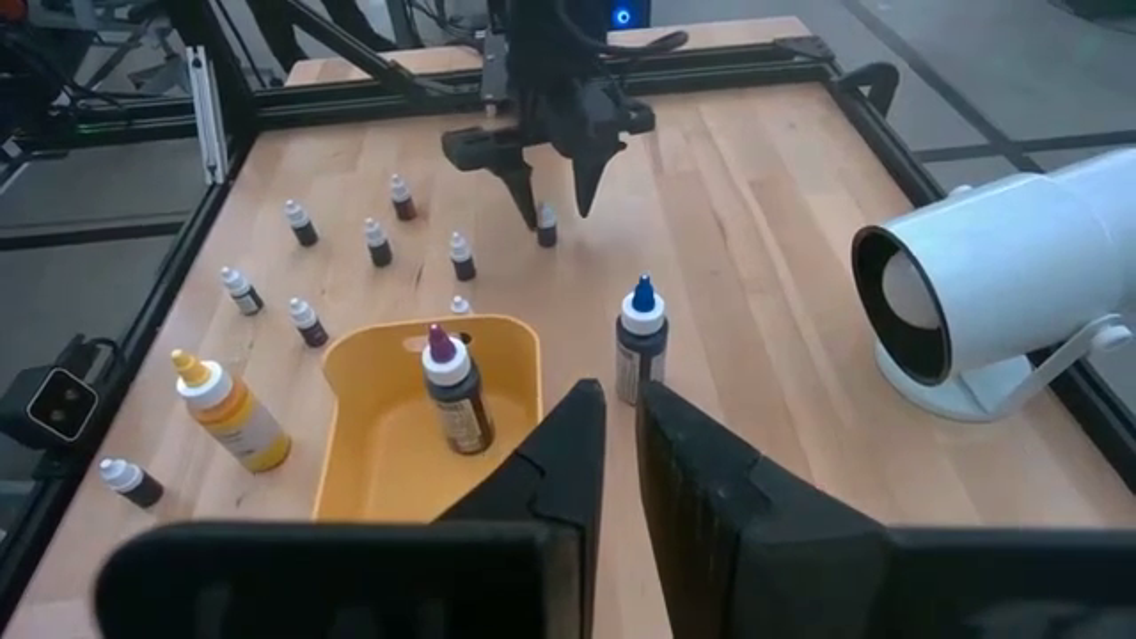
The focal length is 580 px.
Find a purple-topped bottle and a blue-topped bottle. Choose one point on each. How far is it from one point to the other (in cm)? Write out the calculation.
Purple-topped bottle: at (448, 362), depth ≈ 34.7 cm
Blue-topped bottle: at (641, 325), depth ≈ 36.8 cm
Gap across the image ≈ 12.1 cm
Depth gap = 36.8 - 34.7 = 2.1 cm
Distance = sqrt(gap across the image^2 + depth gap^2) = sqrt(12.1^2 + 2.1^2) = 12.3 cm
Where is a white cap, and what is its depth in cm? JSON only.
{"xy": [119, 473], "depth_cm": 37.4}
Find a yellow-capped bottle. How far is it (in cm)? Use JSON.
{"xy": [226, 409], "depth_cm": 35.9}
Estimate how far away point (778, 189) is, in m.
0.591
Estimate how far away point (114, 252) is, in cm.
200.6
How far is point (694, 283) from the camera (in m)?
0.511
